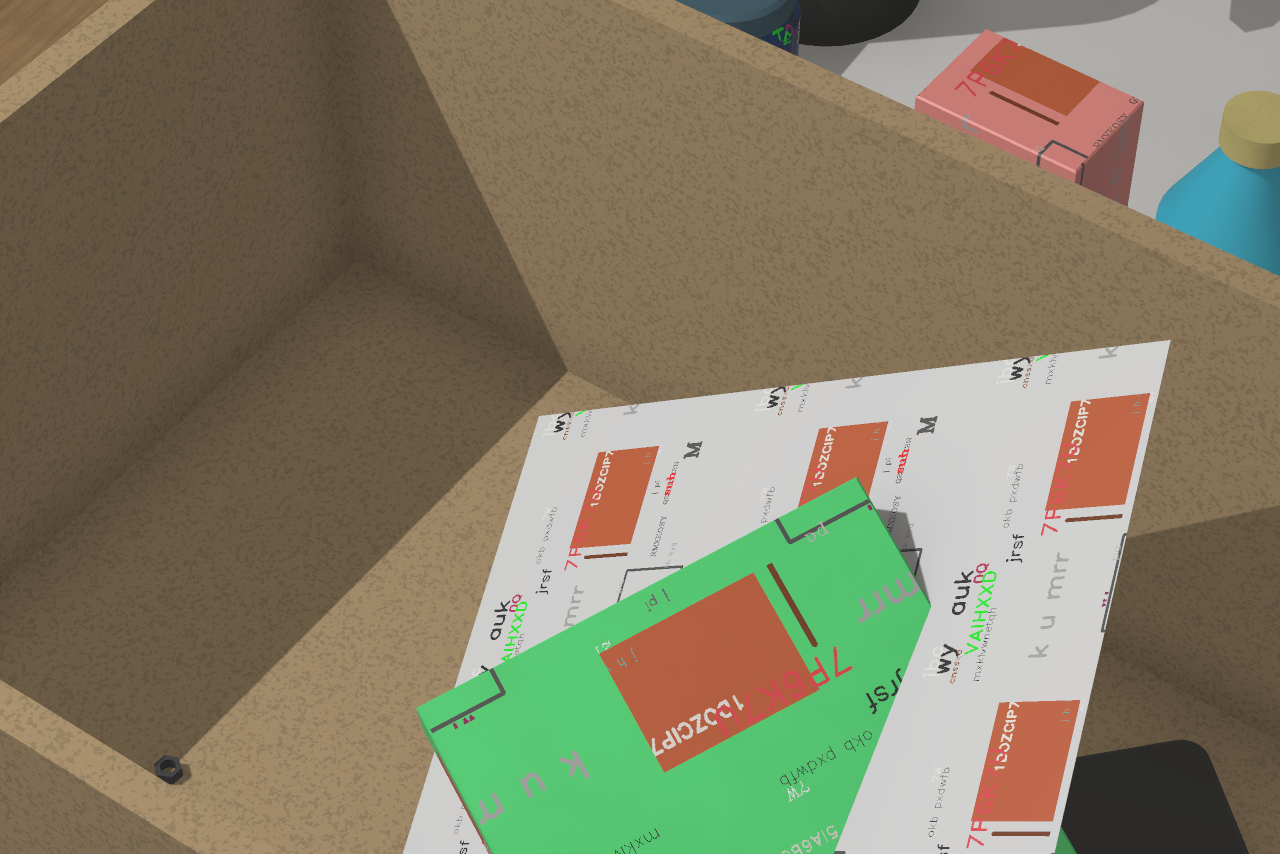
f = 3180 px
[request] Compute the depth of the nut at 168,764 in camera coordinates. Round it.
[reply] 1.2 m
[request] Compute the depth of the point at 744,451 in camera coordinates. Round it.
[reply] 1.2 m
[request] Compute the depth of the point at 868,455 in camera coordinates. Round it.
[reply] 1.1 m
[request] Compute the depth of the point at 3,66 in camera coordinates. Round it.
[reply] 2.6 m
[request] Compute the depth of the point at 1091,711 in camera coordinates. Round it.
[reply] 1.2 m
[request] Compute the depth of the point at 738,385 in camera coordinates. Round it.
[reply] 1.3 m
